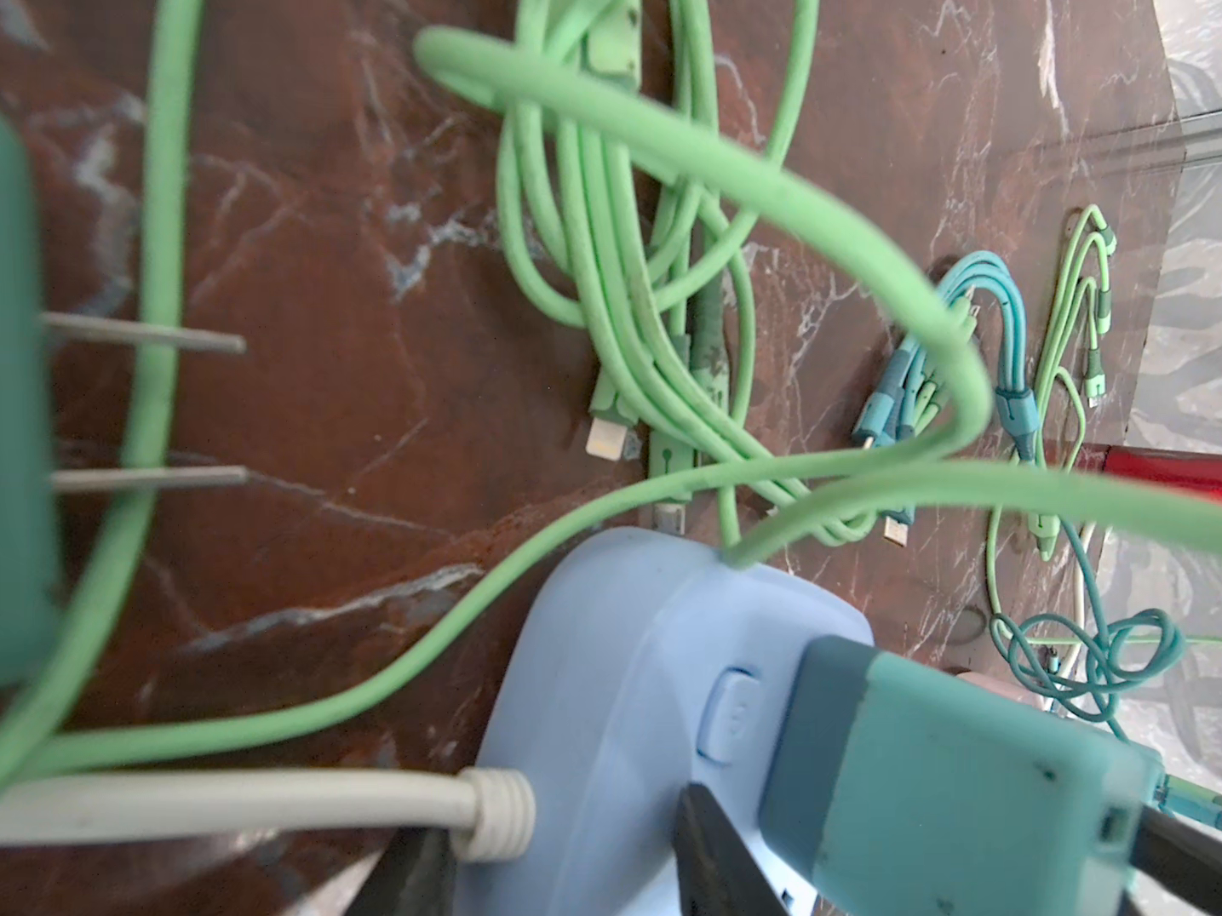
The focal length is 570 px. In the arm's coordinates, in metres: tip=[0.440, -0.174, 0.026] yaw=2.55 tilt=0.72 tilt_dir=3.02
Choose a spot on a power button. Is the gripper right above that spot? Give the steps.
Power button: at (736, 697)
Spot straight below the gripper: (560, 823)
Gap right in the image ≈ 0.028 m
Gap up in the image ≈ 0.016 m
Image right, in the arm's axes = (cos(yaw), sin(yaw)) = (cos(2.55), sin(2.55)) = (-0.830, 0.558)
Image up, in the arm's axes = (-sin(yaw), cos(yaw)) = (-0.558, -0.830)
Move = gap right × image right + gap up × image up = 0.028 × (-0.830, 0.558) + 0.016 × (-0.558, -0.830) = (-0.032, 0.002) m
Target = tip + move = (0.440, -0.174) + (-0.032, 0.002) = (0.408, -0.172) m
Distance to move = √((-0.032)² + 0.002²) = 0.032 m
Lined up (within 0.02 m)? 0.032 ≥ 0.02, so no
